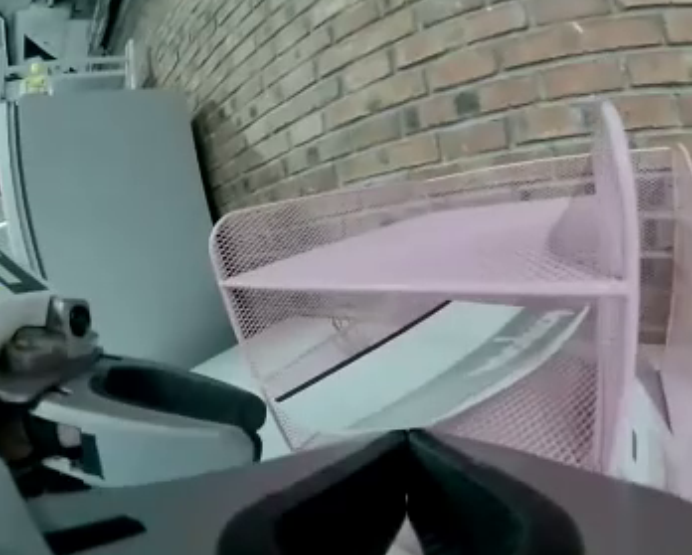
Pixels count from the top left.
- Which is the more distant of the spot at column 436, row 80 and the spot at column 665, row 392?
- the spot at column 436, row 80
- The spot at column 436, row 80 and the spot at column 382, row 98: distance?
- 0.109 m
- what is distance of the spot at column 343, row 144 to the camera
- 0.593 m
- What's the distance from my viewpoint to the spot at column 183, row 347?
- 0.842 m
- What is the distance between the camera and the spot at column 595, row 106?
- 0.291 m
- Compute the norm of the vector from the spot at column 343, row 144 to the spot at column 293, row 120.
- 0.163 m
- How much farther into the scene does the spot at column 293, row 120 lie than the spot at column 382, row 98?
- 0.160 m
- The spot at column 665, row 392 from the spot at column 595, row 106, distance?
- 0.388 m
